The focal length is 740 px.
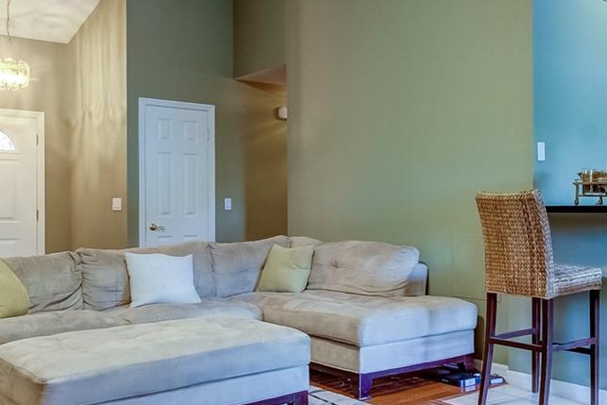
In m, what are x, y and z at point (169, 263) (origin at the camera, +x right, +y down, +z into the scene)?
(-0.85, 0.41, 5.09)

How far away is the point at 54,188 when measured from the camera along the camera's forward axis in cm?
850

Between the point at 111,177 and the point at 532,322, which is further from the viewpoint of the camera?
the point at 111,177

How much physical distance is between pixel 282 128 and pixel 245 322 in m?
4.52

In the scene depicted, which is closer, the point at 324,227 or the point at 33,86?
the point at 324,227

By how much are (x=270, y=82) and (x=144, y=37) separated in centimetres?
133

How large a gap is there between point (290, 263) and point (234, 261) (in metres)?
0.40

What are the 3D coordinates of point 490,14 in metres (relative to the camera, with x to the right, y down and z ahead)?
(1.19, -1.19, 4.53)

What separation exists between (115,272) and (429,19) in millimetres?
2672

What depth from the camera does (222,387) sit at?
11.3 ft

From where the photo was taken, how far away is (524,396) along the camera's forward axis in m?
4.04

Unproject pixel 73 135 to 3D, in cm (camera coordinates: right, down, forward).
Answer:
(-239, -72, 842)

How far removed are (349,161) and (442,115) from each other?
107cm

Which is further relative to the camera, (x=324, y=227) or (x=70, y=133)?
(x=70, y=133)

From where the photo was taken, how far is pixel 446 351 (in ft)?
14.6

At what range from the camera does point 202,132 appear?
7469 mm

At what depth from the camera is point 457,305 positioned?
450 cm

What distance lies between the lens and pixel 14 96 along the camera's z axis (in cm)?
838

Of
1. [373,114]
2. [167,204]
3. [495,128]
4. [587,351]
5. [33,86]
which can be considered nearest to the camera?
[587,351]

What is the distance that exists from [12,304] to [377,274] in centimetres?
215

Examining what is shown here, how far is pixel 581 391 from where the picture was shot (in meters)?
3.86

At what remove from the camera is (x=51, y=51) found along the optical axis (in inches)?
341

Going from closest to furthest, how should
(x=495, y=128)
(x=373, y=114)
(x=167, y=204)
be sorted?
(x=495, y=128) < (x=373, y=114) < (x=167, y=204)
